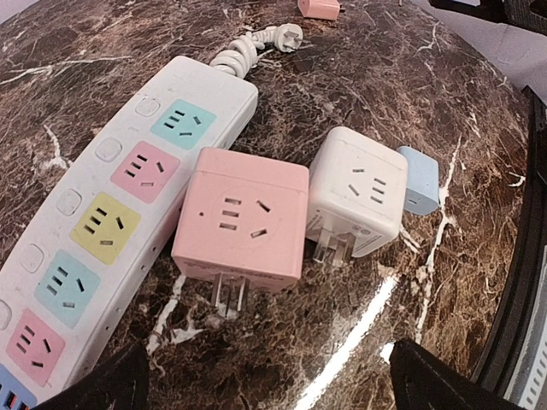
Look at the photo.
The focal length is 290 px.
Which of the spot at (x=402, y=231) and the spot at (x=379, y=351) is the camera farther from? -> The spot at (x=402, y=231)
How far does the spot at (x=384, y=38) lie from the point of view of this shot in centimetres? -> Roughly 33.2cm
Tell me the distance from the camera to the spot at (x=190, y=266). Answer in centimetres. -> Roughly 13.7cm
